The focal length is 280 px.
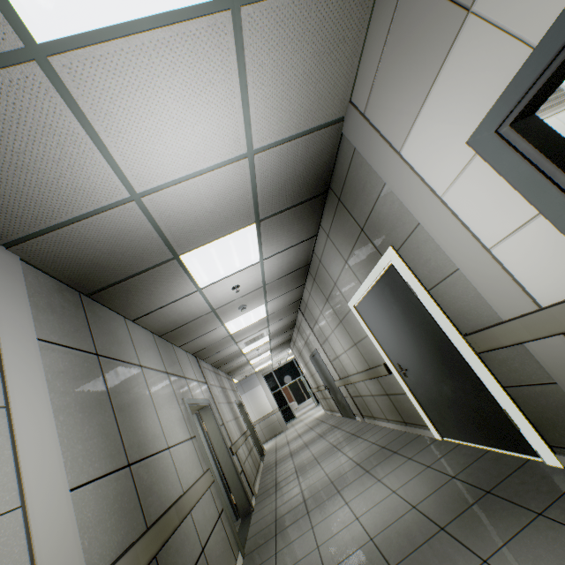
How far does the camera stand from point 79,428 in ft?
6.42

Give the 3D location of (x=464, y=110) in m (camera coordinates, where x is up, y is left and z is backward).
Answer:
(1.02, -1.08, -1.67)

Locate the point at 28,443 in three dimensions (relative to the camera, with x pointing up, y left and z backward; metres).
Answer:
(-0.85, 1.34, -1.49)

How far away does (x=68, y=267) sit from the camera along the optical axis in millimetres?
2496

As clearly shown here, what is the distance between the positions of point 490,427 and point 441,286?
4.98 ft

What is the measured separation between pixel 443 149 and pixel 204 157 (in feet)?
5.69

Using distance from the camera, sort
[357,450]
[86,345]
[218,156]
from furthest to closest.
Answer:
[357,450]
[86,345]
[218,156]

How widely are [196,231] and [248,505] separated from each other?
518cm

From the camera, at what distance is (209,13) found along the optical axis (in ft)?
4.93

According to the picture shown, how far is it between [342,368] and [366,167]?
5198 mm

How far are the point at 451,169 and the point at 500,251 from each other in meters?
0.63

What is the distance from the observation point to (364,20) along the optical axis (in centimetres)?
193

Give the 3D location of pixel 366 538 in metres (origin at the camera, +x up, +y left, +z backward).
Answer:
(-2.41, -0.79, -2.65)

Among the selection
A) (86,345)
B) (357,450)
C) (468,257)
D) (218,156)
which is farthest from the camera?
(357,450)

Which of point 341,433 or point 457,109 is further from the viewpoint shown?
point 341,433

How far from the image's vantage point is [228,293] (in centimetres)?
468

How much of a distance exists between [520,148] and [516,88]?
0.96ft

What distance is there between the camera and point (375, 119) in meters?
2.33

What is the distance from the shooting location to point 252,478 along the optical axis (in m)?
6.66

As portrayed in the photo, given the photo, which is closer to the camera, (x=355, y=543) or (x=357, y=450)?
(x=355, y=543)

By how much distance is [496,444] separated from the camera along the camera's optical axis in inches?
109

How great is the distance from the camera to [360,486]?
375 centimetres

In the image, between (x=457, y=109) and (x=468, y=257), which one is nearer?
(x=457, y=109)
